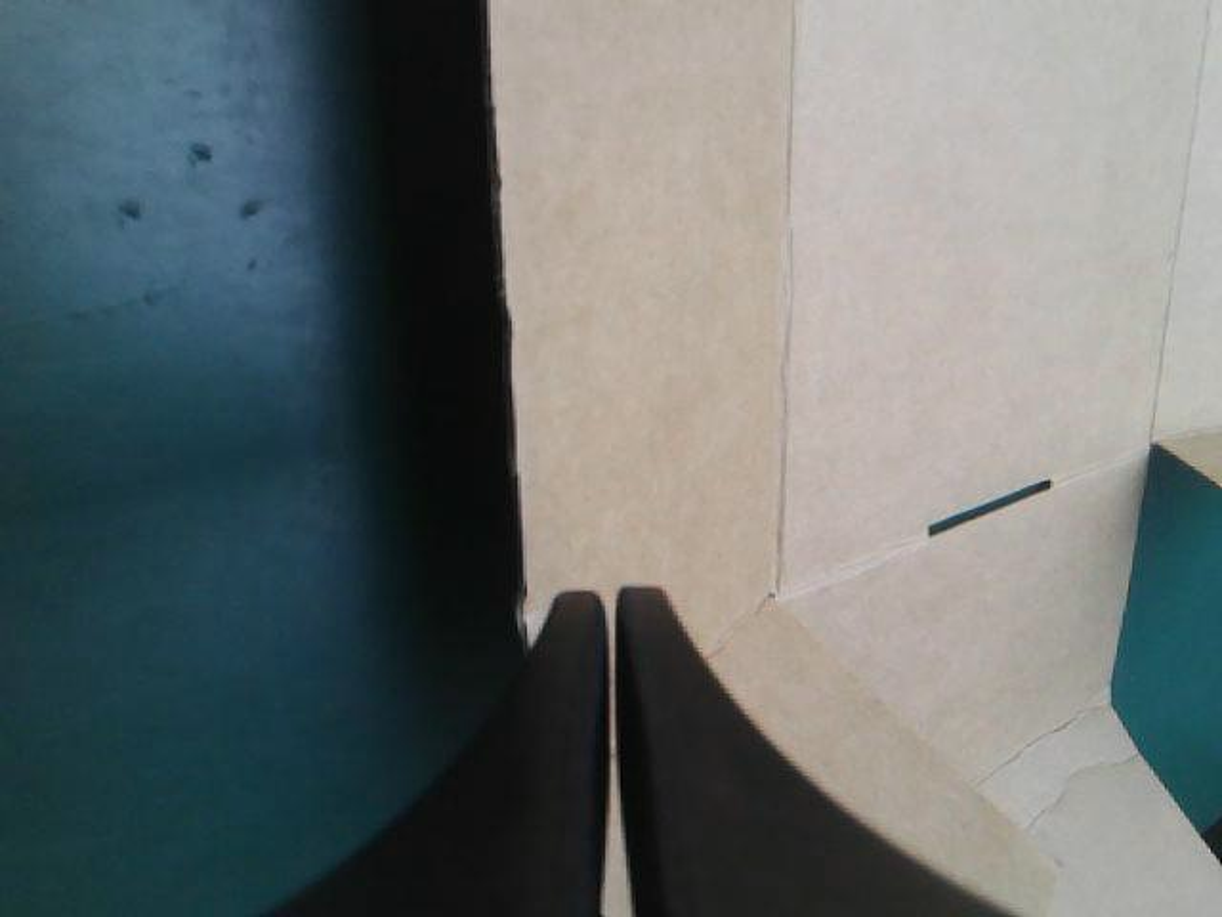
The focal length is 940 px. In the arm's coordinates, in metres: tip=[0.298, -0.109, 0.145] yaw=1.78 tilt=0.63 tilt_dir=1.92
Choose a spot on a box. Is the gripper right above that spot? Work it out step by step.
Box: pixel (955, 289)
Spot straight below the gripper: (377, 493)
Error right in the picture ≈ 0.168 m
Error up in the picture ≈ 0.021 m
Picture right, in the arm's axes = (cos(yaw), sin(yaw)) = (cos(1.78), sin(1.78)) = (-0.208, 0.978)
Picture up, in the arm's axes = (-sin(yaw), cos(yaw)) = (-0.978, -0.208)
Move = error right * picture right + error up * picture up = 0.168 * (-0.208, 0.978) + 0.021 * (-0.978, -0.208) = (-0.055, 0.160) m
Goal = tip + move = (0.298, -0.109) + (-0.055, 0.160) = (0.243, 0.051) m
Distance to move = sqrt((-0.055)^2 + 0.160^2) = 0.169 m
Lined up (within 0.02 m)? 0.169 >= 0.02, so no
